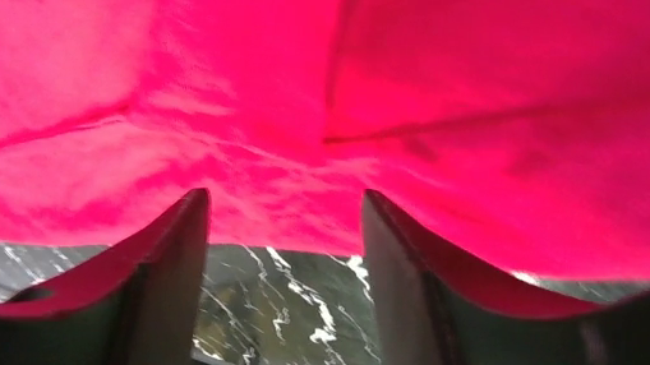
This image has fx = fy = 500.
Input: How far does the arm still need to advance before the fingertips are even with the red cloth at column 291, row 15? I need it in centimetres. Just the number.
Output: 4.1
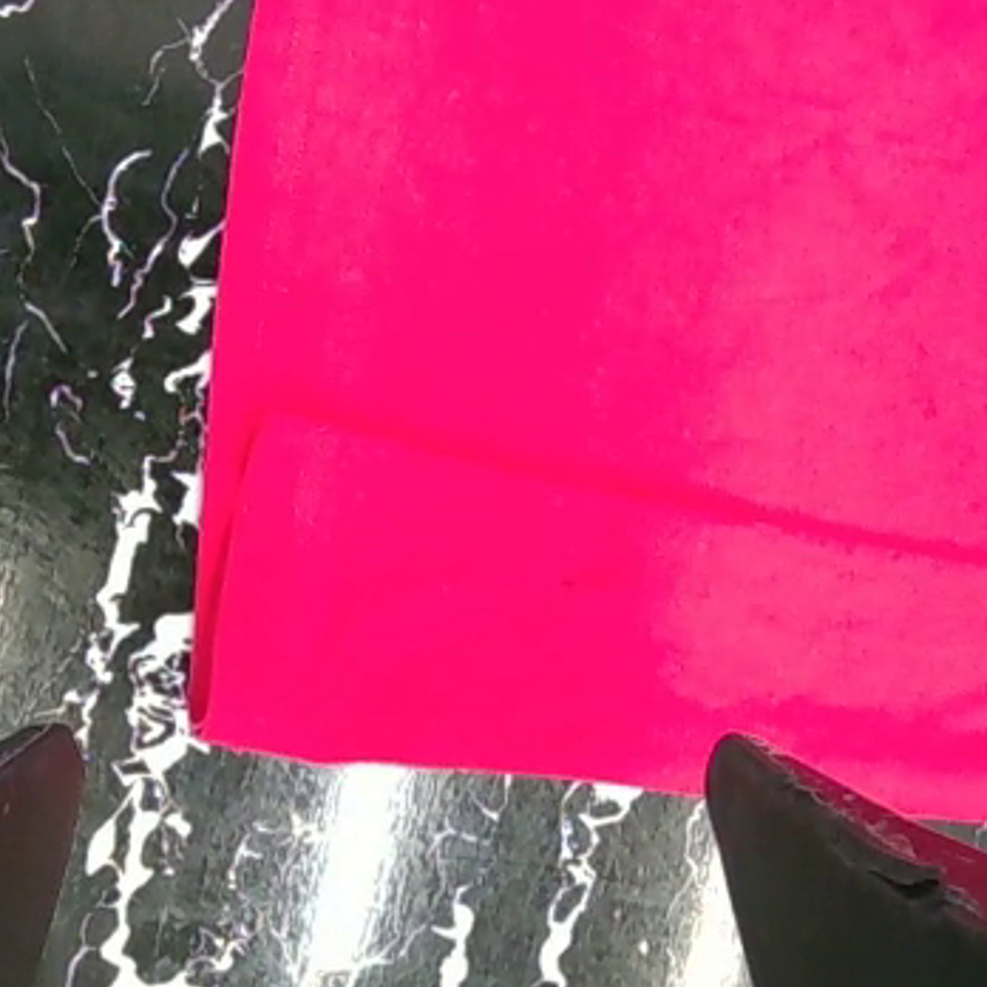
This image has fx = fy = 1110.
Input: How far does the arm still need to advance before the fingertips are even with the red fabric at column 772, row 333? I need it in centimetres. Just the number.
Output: 22.4
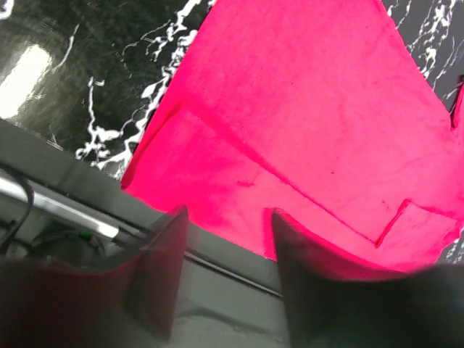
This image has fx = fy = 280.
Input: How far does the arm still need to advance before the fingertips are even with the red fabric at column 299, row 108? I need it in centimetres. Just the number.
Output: 19.2
